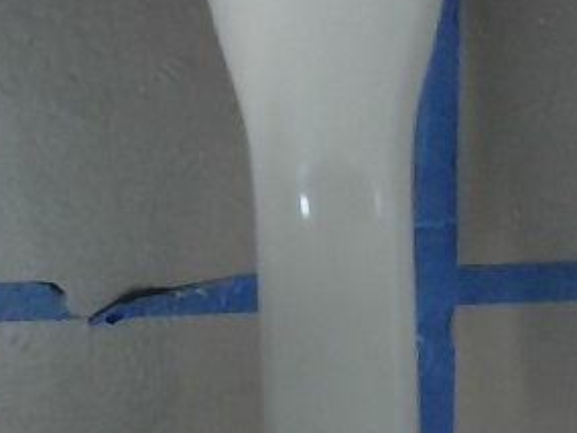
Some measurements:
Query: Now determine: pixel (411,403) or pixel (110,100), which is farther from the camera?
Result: pixel (110,100)
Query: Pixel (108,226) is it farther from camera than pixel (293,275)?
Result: Yes
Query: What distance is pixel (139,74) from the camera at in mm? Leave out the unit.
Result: 195
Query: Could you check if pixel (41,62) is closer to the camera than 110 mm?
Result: No
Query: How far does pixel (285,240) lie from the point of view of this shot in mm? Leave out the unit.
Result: 126
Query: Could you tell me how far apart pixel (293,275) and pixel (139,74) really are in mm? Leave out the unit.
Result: 85
